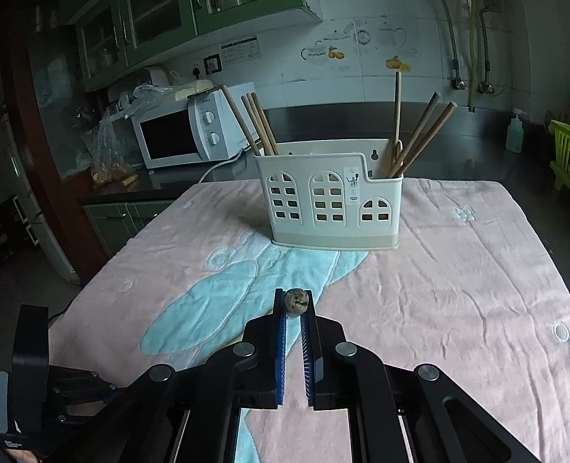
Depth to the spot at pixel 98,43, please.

I'd estimate 78.0 cm.

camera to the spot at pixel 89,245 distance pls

Around 109.3 cm.

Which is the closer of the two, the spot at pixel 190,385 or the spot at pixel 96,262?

Should be the spot at pixel 190,385.

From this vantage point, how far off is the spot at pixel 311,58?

About 90.8 cm.

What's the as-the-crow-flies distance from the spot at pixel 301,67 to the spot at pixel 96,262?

Close to 134.4 cm.

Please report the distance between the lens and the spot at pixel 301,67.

The spot at pixel 301,67 sits about 94.2 cm away.

